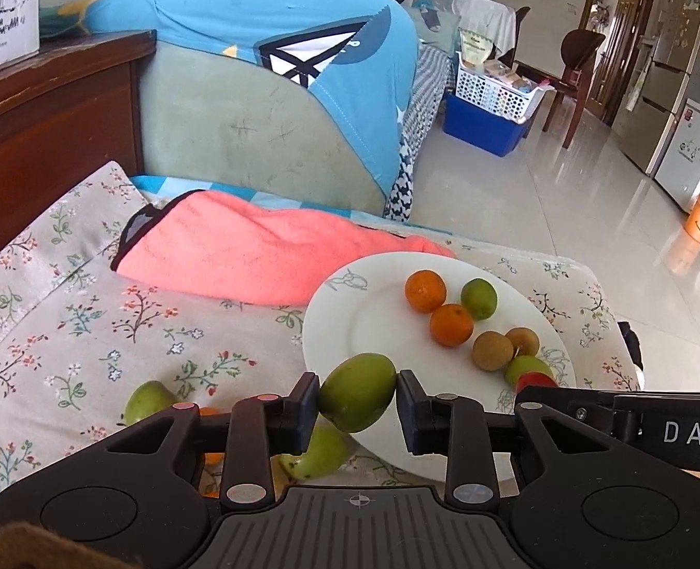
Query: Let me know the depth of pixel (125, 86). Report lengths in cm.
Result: Around 34.6cm.
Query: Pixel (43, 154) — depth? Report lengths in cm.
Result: Estimated at 26.3cm.
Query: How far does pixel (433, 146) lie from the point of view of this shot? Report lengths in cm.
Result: It's 153.8cm away.
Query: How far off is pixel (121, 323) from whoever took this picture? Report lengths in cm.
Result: Maybe 24.8cm.
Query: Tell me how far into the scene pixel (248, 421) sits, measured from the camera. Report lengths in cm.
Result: 9.0cm, roughly.
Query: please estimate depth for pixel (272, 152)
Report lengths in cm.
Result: 40.9cm, roughly.
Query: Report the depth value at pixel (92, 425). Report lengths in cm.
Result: 18.7cm.
